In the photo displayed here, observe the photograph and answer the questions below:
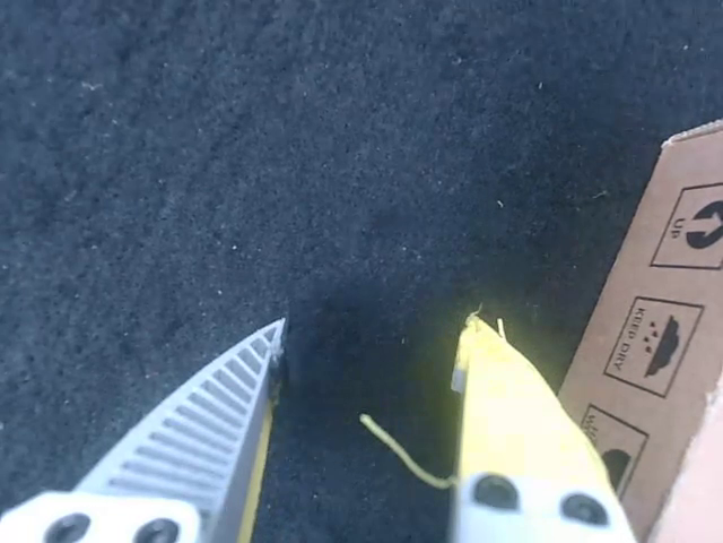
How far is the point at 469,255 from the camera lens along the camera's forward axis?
14.6 cm

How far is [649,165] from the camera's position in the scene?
15.1 cm

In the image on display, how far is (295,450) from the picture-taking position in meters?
0.143

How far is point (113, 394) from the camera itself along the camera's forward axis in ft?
0.441

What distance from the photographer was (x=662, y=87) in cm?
15.1

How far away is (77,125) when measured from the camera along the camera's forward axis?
12.9cm

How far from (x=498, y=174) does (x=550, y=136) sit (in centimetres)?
1.9

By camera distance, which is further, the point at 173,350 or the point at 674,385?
the point at 173,350

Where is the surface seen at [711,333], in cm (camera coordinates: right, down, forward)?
(7.7, 1.4, 11.0)

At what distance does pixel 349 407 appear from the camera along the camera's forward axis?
14.4 centimetres

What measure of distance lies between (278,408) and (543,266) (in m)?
0.086

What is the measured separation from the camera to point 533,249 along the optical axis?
0.148 metres

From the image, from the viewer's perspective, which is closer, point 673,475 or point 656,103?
point 673,475

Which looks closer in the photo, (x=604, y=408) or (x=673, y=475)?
(x=673, y=475)

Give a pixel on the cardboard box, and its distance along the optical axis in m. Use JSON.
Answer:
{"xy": [667, 294], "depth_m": 0.126}

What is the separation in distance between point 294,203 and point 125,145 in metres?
0.045

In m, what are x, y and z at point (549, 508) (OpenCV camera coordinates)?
(0.029, 0.035, 0.074)

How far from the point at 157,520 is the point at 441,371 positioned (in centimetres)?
9.3

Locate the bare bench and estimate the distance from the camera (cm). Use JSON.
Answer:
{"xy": [225, 135], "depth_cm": 13.4}
